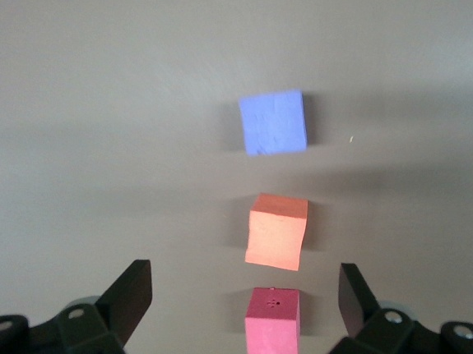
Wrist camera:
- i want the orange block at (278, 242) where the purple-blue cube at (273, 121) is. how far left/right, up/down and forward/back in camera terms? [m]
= 0.006 to the left, 0.127 up, 0.027 back
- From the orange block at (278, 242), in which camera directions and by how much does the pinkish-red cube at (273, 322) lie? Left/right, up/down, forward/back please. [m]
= 0.005 to the left, 0.096 down, 0.019 forward
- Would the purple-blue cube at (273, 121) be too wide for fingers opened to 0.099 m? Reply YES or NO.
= NO
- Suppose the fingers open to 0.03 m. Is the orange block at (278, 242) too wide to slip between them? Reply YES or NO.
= YES
